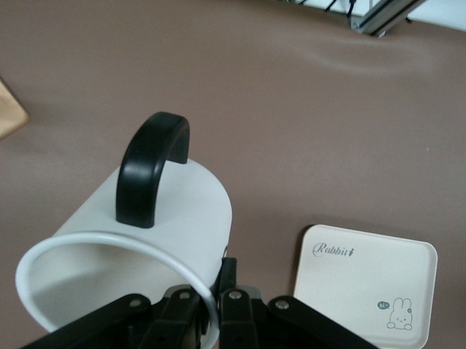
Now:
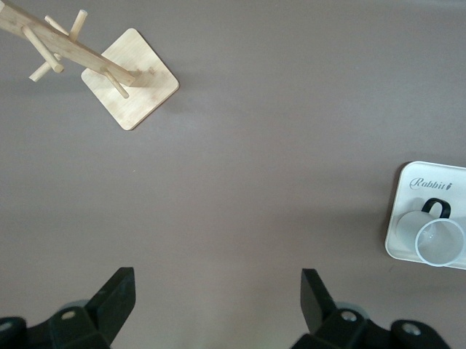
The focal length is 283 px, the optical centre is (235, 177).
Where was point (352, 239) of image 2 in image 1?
hidden
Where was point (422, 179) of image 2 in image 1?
[325, 245]
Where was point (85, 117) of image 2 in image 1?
out of view
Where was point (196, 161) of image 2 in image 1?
[45, 221]
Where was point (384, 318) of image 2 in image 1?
out of view
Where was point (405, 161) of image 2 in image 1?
[307, 223]
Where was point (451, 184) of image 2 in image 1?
[353, 249]
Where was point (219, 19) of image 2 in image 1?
[92, 45]
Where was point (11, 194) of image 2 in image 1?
out of view
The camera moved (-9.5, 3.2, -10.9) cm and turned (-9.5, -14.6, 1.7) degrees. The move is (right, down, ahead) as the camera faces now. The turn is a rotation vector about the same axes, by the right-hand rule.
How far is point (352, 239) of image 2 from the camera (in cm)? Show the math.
Same point in image 1: hidden, so can't triangulate
Depth ≈ 63.3 cm
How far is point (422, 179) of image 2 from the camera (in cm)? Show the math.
Same point in image 1: (325, 245)
Lens distortion: small
Corrected for the turn = (325, 245) rotated by (9.5, 14.6, -1.7) degrees = (411, 198)
Parallax in y = 198 − 179 = 19 px
Pixels from centre = 198 − 177 = 21 px
Depth = (focal length × move down − pixels from centre × move ahead) ÷ parallax = (283 × 3.2 − 21 × (-10.9)) ÷ 19 = (905.6 − (-228.9)) ÷ 19 = 1134.5 ÷ 19 = 59.7 cm
